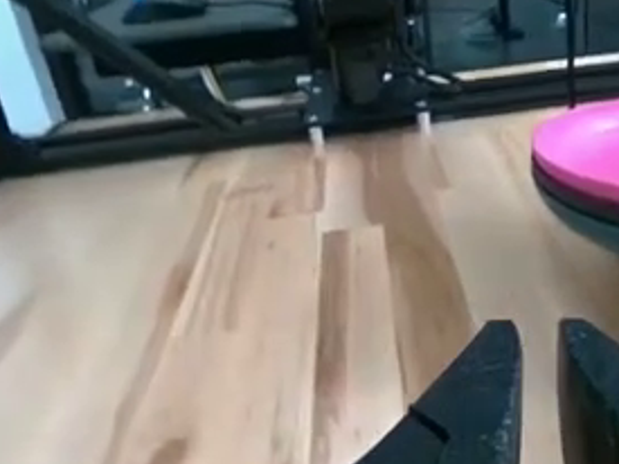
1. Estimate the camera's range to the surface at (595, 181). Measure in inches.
12.1 in
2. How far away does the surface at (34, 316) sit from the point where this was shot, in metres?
0.511 m
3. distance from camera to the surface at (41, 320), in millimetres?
503 mm
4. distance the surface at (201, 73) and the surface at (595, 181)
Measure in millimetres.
893 mm
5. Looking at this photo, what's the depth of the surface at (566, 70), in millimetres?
757 mm
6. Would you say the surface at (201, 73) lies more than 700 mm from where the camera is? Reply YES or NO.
YES
